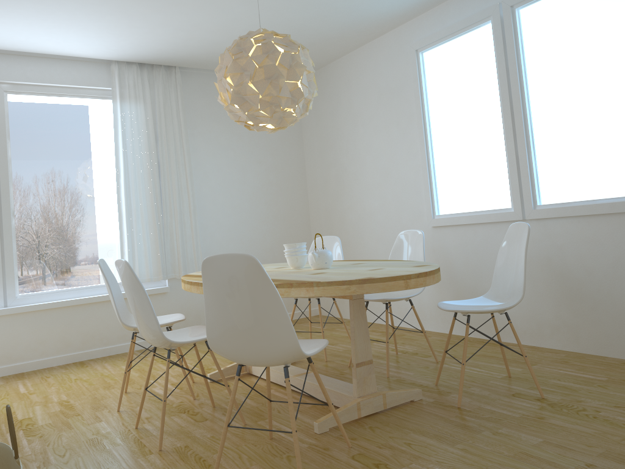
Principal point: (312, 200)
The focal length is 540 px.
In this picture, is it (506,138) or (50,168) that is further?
(50,168)

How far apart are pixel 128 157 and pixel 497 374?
3.69m

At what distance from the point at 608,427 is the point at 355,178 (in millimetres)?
3456

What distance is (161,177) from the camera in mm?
5206

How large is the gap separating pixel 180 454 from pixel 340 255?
86.9 inches

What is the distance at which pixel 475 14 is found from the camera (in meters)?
4.07

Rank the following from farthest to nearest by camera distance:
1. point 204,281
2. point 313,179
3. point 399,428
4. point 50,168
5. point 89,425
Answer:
point 313,179 → point 50,168 → point 89,425 → point 399,428 → point 204,281

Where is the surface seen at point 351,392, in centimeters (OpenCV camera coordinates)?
(20, 101, 283)

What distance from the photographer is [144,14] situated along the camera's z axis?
13.5 ft

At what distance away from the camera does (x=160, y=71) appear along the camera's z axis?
209 inches

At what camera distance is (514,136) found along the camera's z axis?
3852 millimetres

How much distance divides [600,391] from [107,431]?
2.58m

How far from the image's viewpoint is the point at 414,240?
3.84 m

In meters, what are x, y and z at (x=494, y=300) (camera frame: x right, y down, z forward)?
(1.04, 0.57, 3.08)

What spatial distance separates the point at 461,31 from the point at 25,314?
4.25 metres

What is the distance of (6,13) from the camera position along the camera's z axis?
3.88 meters

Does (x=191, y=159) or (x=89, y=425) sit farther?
(x=191, y=159)

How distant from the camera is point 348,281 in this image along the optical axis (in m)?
2.38

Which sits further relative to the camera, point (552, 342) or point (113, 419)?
point (552, 342)

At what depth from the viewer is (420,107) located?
4.60 m

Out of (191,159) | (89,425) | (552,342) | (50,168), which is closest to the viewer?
(89,425)

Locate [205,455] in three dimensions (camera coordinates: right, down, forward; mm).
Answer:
(-479, 1140, 2417)

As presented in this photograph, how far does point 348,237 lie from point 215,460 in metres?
3.43
